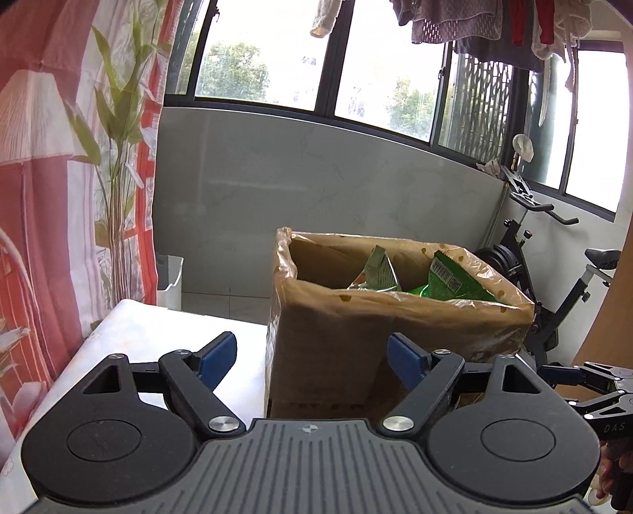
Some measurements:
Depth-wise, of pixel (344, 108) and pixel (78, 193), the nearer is pixel (78, 193).
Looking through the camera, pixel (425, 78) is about 1.487 metres away.
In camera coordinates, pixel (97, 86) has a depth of 0.330 metres.
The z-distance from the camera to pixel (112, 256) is 0.533 metres.
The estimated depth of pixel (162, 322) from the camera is 0.506 metres.
